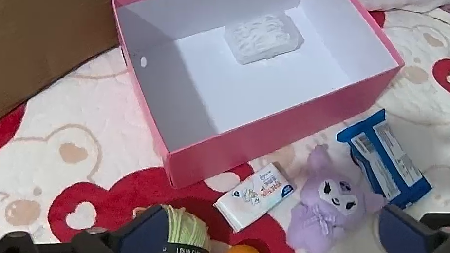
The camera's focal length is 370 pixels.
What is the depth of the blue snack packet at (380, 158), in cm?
47.2
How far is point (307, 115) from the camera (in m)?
0.39
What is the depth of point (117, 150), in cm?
40.7
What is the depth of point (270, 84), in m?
0.49
